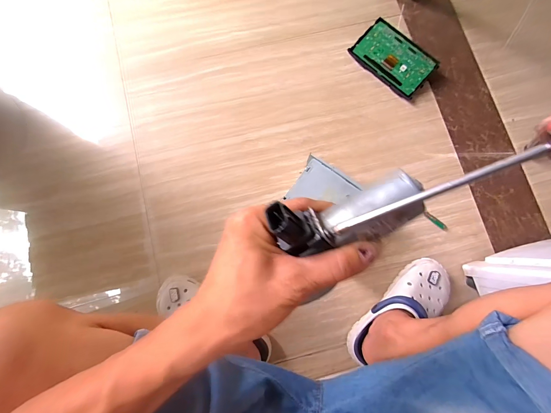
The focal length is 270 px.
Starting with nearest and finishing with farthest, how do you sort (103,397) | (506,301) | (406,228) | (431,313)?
(103,397), (506,301), (431,313), (406,228)

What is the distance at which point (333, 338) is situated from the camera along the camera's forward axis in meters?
0.601

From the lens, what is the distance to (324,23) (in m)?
0.689

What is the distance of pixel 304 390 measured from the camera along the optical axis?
0.373 metres

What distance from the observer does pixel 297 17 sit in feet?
2.325

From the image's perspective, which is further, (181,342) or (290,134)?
(290,134)

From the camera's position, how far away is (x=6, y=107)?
771 millimetres

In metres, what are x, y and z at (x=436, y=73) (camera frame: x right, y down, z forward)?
(0.396, -0.327, 0.661)

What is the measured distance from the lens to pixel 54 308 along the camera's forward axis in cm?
25.7

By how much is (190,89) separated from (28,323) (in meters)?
0.640

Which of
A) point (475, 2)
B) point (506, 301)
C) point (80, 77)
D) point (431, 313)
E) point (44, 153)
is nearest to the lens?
point (506, 301)

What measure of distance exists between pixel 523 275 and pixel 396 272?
0.221m

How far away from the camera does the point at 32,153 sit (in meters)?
0.859

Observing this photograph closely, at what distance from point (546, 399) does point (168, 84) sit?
34.14 inches

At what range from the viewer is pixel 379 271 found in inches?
25.01

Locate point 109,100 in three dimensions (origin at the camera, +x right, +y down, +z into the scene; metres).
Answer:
(-0.885, -0.564, 1.432)

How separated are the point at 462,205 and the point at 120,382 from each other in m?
0.704

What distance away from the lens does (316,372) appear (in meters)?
0.585

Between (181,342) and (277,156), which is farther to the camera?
(277,156)

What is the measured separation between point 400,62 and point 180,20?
23.13 inches

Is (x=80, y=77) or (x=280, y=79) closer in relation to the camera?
(x=280, y=79)

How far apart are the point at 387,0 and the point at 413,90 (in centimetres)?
26.2

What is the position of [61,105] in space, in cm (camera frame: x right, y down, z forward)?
(-106.4, -50.1, 133.9)
